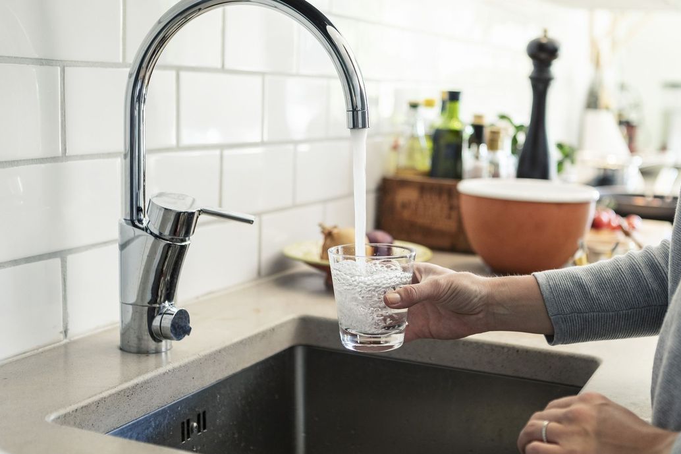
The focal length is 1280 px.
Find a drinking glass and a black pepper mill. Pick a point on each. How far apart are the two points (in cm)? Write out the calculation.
Drinking glass: at (369, 294), depth ≈ 130.6 cm
Black pepper mill: at (537, 125), depth ≈ 209.9 cm
Difference across the image ≈ 34.6 cm
Depth difference = 209.9 - 130.6 = 79.3 cm
Distance = √(difference across the image² + depth difference²) = √(34.6² + 79.3²) = 86.5 cm
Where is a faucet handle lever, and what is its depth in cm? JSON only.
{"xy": [182, 215], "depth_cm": 136.6}
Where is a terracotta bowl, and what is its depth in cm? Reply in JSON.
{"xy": [524, 221], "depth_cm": 179.9}
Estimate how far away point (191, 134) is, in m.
1.566
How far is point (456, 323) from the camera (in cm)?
143.9
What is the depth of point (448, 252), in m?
2.011
